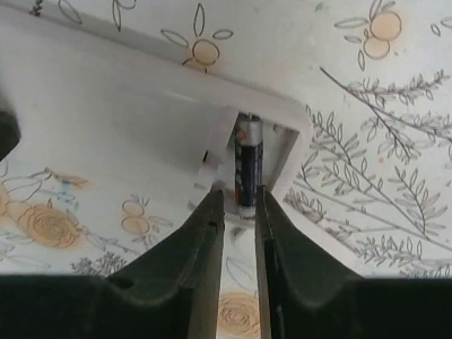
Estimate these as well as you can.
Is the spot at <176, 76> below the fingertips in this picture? No.
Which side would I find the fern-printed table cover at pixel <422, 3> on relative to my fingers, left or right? Looks like right.
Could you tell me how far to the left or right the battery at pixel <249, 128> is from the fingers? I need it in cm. Roughly 0.3 cm right for the battery at pixel <249, 128>.
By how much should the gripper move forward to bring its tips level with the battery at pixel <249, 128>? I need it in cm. That'd be 2.3 cm.
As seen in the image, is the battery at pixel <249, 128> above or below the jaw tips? In the image, the battery at pixel <249, 128> is above the jaw tips.
